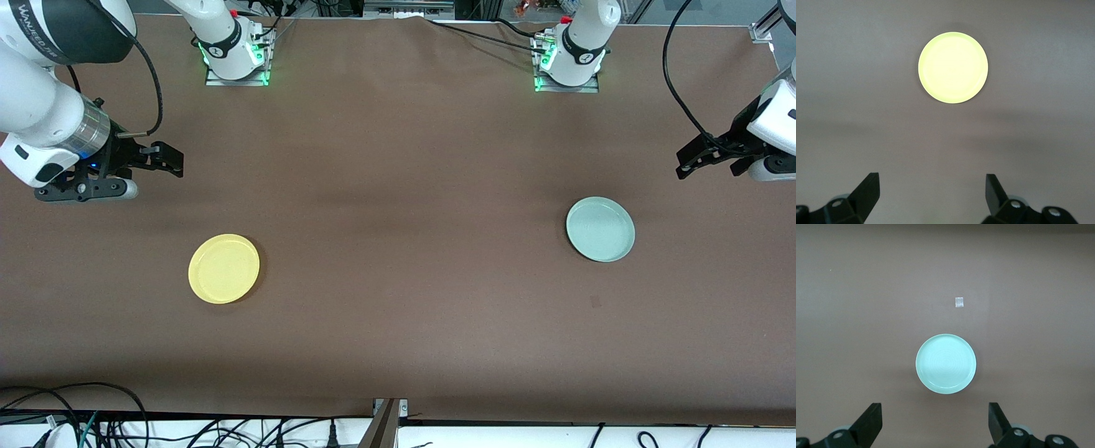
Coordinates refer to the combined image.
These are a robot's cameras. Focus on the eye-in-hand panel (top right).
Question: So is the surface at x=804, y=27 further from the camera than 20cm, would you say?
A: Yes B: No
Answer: A

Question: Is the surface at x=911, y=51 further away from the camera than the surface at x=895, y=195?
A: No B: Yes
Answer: A

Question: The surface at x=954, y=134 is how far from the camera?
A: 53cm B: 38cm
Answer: A

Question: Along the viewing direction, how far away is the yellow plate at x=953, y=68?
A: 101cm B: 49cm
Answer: B

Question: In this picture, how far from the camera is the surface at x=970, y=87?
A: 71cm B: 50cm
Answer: B

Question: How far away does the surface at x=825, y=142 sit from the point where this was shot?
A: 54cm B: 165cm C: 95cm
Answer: A

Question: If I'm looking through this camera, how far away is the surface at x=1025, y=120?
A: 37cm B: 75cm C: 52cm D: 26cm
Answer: C

